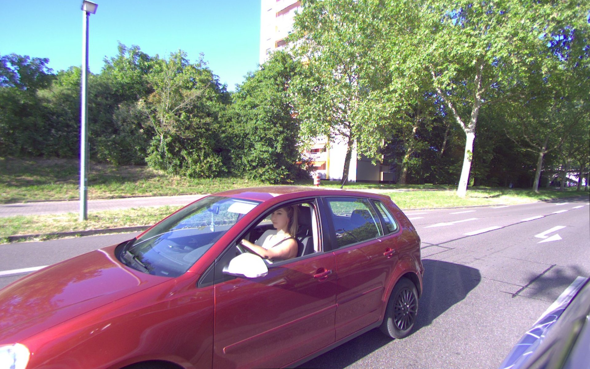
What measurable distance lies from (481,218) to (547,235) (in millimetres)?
4081

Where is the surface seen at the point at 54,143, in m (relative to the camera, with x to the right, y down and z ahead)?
(-13.52, -2.08, 17.47)

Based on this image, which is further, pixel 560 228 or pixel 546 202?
pixel 546 202

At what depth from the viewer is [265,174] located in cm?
2220

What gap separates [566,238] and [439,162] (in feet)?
114

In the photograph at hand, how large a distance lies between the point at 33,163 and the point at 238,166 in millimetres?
11610

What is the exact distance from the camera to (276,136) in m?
22.7

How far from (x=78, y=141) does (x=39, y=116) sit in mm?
2238

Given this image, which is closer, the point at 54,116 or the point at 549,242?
the point at 549,242

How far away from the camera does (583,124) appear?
31.5m

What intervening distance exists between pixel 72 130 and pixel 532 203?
31412 mm

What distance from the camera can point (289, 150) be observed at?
23497 millimetres

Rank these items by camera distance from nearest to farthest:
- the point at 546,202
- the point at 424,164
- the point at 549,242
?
the point at 549,242, the point at 546,202, the point at 424,164

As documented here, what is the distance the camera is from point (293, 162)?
2436cm

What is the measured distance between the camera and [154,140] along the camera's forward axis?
62.6 ft

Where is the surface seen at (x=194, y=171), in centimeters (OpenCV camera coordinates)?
(-630, -62, 1989)

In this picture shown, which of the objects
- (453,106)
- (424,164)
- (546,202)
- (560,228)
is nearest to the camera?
(560,228)

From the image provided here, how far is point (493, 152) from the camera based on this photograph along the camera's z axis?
41224 millimetres

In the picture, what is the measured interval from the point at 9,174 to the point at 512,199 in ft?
108

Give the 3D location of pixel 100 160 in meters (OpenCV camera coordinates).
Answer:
(-11.63, -1.17, 18.57)

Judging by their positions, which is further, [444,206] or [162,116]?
[162,116]

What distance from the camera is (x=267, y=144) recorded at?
895 inches

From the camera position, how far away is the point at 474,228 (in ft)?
33.8
